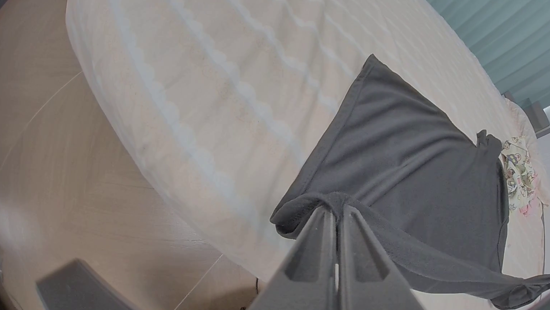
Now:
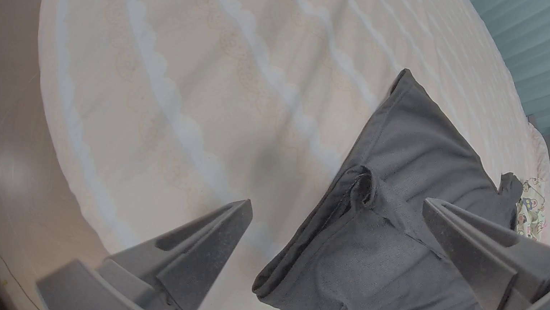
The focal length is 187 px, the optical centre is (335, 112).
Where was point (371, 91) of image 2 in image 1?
[349, 68]
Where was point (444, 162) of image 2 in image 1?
[413, 113]
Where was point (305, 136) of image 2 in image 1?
[314, 91]
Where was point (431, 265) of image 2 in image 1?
[423, 187]
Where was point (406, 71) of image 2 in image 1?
[371, 55]
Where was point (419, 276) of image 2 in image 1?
[414, 194]
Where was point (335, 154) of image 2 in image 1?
[334, 102]
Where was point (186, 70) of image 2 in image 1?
[240, 59]
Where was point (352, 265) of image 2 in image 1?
[359, 171]
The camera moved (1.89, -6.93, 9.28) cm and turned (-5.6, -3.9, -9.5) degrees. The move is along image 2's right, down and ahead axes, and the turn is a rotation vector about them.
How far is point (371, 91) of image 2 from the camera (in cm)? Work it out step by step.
Match in image 1: (349, 68)
Lens distortion: small
With the camera's turn undone = (349, 68) rotated by (5.6, 3.9, 9.5) degrees = (371, 52)
Shift in y = 52 - 91 = -39 px
Pixels from centre = 52 - 112 = -60 px
Depth = (focal length * move down - pixels from centre * move ahead) / shift = (187 * (-6.93) - (-60) * 9.28) / (-39) = (-1295.91 - (-556.8)) / (-39) = -739.11 / (-39) = 19.0 cm
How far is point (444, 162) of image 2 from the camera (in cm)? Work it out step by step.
Match in image 1: (413, 113)
Lens distortion: too large to triangulate
Depth by eye ≈ 22.1 cm
